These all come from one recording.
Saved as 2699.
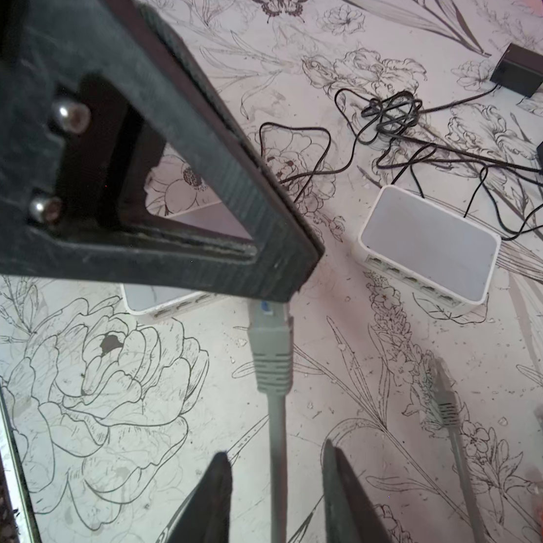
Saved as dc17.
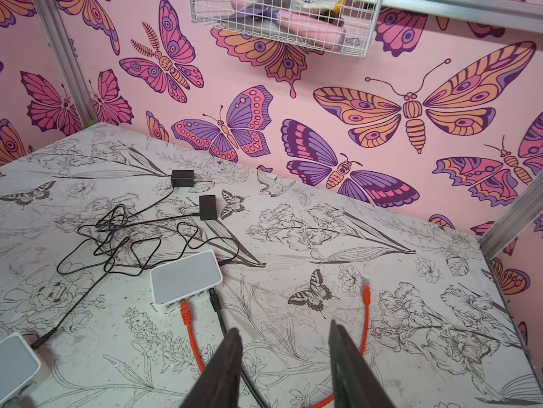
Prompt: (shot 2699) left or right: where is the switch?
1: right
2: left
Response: 1

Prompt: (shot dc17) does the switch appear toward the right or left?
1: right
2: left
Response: 2

